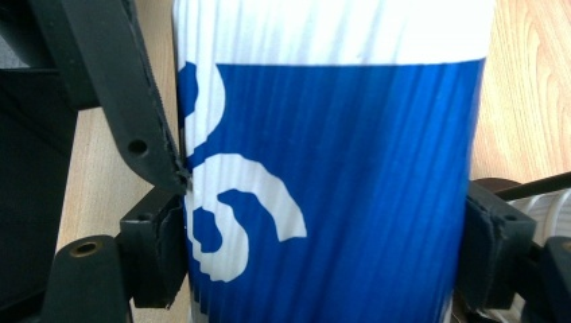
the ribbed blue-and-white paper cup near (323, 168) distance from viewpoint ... 5.0 cm
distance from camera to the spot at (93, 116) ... 18.4 cm
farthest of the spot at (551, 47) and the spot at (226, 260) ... The spot at (551, 47)
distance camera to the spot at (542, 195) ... 13.4 cm
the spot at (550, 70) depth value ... 24.5 cm
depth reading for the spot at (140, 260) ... 6.7 cm
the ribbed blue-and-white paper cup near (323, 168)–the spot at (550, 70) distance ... 30.2 cm
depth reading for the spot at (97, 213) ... 16.8 cm
